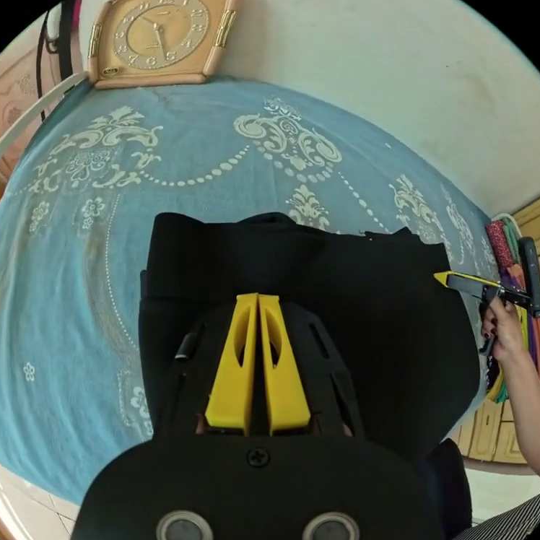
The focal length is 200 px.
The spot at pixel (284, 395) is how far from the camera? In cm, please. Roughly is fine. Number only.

6

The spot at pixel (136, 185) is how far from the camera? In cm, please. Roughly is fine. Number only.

25

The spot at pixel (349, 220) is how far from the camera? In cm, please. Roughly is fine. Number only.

35

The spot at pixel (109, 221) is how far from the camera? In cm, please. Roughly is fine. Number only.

22

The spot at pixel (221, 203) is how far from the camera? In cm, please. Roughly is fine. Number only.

28

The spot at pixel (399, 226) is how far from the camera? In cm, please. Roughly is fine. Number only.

41

